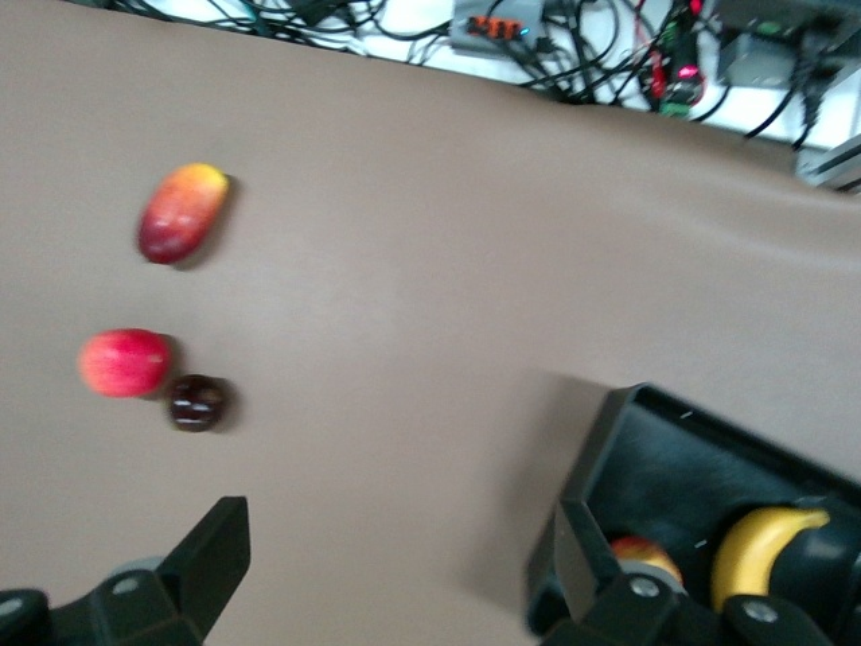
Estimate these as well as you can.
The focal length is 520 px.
Suppose the arm on whichever side of the frame is closer handles the banana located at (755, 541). Is that the right-side arm?
Yes.

To pass between the mango-like fruit located at (183, 207) and the banana without going around either, which side of the banana should the fingers skim past, right or left?
Left.

Suppose the plain red fruit located at (121, 362) moved straight down the image without any sideways drift. Would it end up in the right half of the frame?
No.

